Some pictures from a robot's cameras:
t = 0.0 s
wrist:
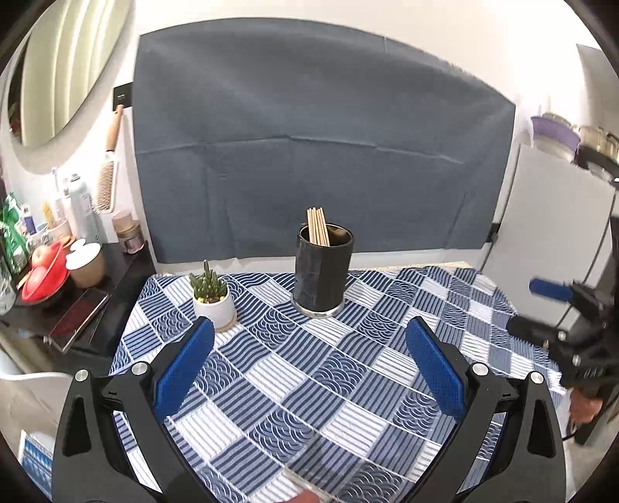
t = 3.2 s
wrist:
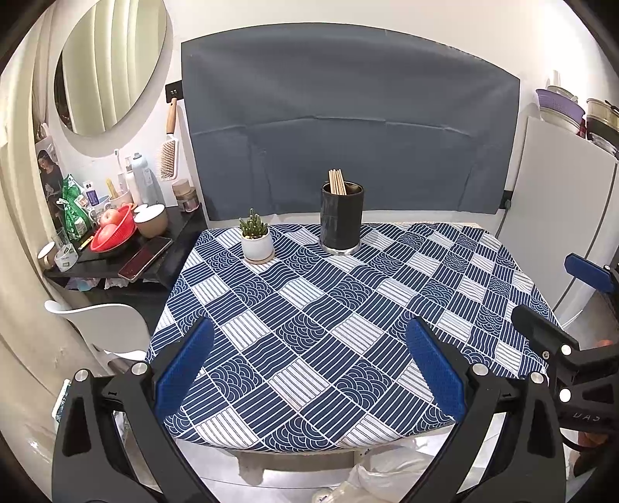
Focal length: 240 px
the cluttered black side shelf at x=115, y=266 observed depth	48 cm.
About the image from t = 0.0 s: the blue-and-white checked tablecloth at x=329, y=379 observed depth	35 cm.
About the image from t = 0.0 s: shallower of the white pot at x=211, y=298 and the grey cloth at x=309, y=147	The white pot.
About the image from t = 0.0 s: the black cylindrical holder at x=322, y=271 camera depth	43 cm.
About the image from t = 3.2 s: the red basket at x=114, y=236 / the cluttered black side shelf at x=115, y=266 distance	8 cm.
